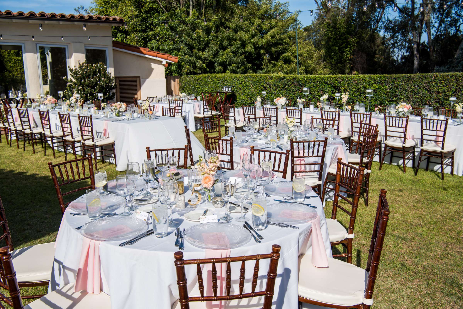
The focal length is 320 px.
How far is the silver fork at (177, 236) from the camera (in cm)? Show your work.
Edge pixels: (178, 227), (176, 246)
Actual size: about 12.1 cm
Apparent size = sqrt((178 - 176)^2 + (246 - 227)^2) = 19 px
Distance from the camera = focal length * actual size / apparent size = 320 * 12.1 / 19 = 203.8 cm
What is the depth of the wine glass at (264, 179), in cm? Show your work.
Edge pixels: (264, 164), (264, 197)
Actual size: about 29.0 cm
Apparent size = 197 - 164 = 33 px
Distance from the camera = focal length * actual size / apparent size = 320 * 29.0 / 33 = 281.2 cm
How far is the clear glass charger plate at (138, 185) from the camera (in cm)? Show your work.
Edge pixels: (107, 185), (145, 184)
Actual size: about 34.7 cm
Apparent size = sqrt((145 - 107)^2 + (185 - 184)^2) = 38 px
Distance from the camera = focal length * actual size / apparent size = 320 * 34.7 / 38 = 292.2 cm
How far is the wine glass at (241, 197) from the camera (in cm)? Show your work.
Edge pixels: (241, 177), (241, 221)
Actual size: about 37.0 cm
Apparent size = 221 - 177 = 44 px
Distance from the camera = focal length * actual size / apparent size = 320 * 37.0 / 44 = 269.1 cm
